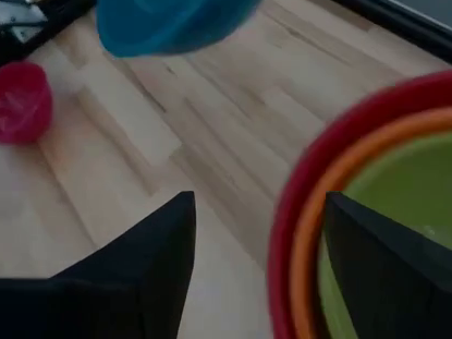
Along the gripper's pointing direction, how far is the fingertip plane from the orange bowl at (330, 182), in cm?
Around 11.1 cm.
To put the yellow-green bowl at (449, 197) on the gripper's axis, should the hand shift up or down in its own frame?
Down.
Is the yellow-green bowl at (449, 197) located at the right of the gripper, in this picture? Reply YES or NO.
YES.
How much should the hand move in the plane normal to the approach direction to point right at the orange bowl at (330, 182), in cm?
Right by 5.8 cm; down by 4.9 cm.
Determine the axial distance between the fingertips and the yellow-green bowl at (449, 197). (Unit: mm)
Around 128 mm.
